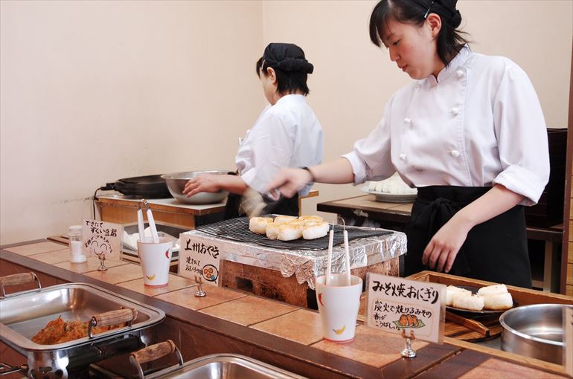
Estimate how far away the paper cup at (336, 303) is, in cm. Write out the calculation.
Edge pixels: (339, 273), (339, 342)
True size: about 14.4 cm
Apparent size = 342 - 273 = 69 px
Focal length: about 560 px
Distance = focal length * true size / apparent size = 560 * 14.4 / 69 = 116.9 cm
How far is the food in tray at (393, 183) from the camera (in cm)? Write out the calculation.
Edge pixels: (365, 188), (416, 188)
True size: about 33.8 cm
Apparent size = 416 - 365 = 51 px
Distance = focal length * true size / apparent size = 560 * 33.8 / 51 = 371.1 cm
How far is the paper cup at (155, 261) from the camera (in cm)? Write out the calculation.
Edge pixels: (159, 237), (159, 286)
True size: about 14.6 cm
Apparent size = 286 - 237 = 49 px
Distance = focal length * true size / apparent size = 560 * 14.6 / 49 = 166.9 cm
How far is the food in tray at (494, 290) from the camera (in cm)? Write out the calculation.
Edge pixels: (476, 292), (507, 288)
True size: about 7.8 cm
Apparent size = sqrt((507 - 476)^2 + (292 - 288)^2) = 31 px
Distance = focal length * true size / apparent size = 560 * 7.8 / 31 = 140.9 cm
